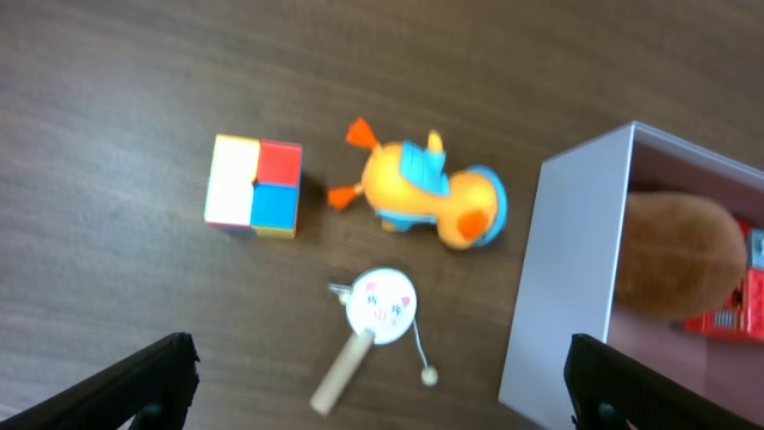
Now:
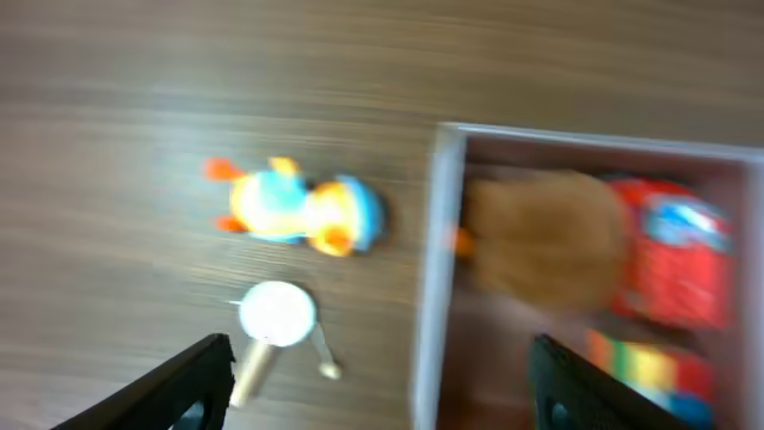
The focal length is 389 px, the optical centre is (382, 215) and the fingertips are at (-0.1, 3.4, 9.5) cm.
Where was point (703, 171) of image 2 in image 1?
out of view
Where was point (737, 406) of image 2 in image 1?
out of view
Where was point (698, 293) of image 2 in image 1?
out of view
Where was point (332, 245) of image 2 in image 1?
[461, 234]
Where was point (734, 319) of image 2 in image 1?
out of view
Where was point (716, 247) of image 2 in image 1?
out of view
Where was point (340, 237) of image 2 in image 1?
[478, 225]
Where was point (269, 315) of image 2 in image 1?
[376, 306]
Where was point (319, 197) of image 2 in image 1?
[461, 181]
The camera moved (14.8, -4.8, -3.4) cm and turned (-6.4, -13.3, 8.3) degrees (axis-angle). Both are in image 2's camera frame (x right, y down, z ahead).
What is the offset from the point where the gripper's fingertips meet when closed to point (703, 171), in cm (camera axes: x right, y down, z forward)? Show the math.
In image 1: out of view, so can't triangulate
Depth ≈ 24.8 cm
Right of the camera ≈ 20.8 cm
Down from the camera ≈ -2.9 cm
From the fingertips = (right, down, depth) - fingertips = (20.8, -2.9, 24.8) - (-0.1, 3.4, 9.5) = (20.9, -6.3, 15.3) cm
Would closing now pinch that exact spot? no
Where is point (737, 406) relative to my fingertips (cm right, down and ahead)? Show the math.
In image 1: out of view, so can't triangulate
Depth ≈ 23.1 cm
Right of the camera ≈ 21.3 cm
Down from the camera ≈ 11.5 cm
From the fingertips = (right, down, depth) - fingertips = (21.3, 11.5, 23.1) - (-0.1, 3.4, 9.5) = (21.4, 8.1, 13.6) cm
Would closing now pinch that exact spot? no
